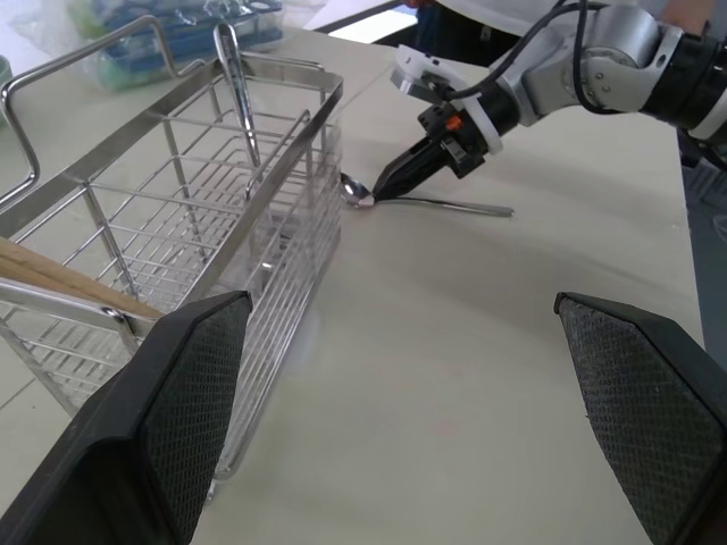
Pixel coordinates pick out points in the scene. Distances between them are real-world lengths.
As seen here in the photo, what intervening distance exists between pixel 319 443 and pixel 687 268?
34.0 cm

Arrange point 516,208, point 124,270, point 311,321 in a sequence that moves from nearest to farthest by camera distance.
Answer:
point 124,270 < point 311,321 < point 516,208

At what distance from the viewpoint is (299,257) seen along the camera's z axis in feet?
0.915

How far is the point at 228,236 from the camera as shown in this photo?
172mm

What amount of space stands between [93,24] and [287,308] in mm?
504

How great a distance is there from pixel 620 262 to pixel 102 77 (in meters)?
0.600

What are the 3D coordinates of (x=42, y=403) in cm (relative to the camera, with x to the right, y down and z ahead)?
(-19.2, 7.8, 26.5)

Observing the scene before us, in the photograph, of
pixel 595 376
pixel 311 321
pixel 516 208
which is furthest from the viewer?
pixel 516 208

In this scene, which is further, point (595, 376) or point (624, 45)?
point (624, 45)

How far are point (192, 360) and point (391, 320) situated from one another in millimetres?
254

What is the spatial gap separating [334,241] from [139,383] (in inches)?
11.75

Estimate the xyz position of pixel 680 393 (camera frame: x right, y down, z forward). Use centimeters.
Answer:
(4.5, 1.7, 6.3)

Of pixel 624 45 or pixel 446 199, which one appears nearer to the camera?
pixel 624 45

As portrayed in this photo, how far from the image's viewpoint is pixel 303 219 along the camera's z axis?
0.889ft

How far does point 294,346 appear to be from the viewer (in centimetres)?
30.0

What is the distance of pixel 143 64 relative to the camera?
0.544m

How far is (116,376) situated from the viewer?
0.068m

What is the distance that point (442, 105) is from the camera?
366 mm

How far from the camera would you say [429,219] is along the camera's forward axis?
401mm

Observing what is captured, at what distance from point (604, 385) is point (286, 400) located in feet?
0.711

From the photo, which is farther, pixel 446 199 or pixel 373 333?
pixel 446 199

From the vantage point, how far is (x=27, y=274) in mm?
167

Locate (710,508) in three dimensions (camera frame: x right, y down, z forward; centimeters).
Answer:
(4.7, 3.2, 6.0)
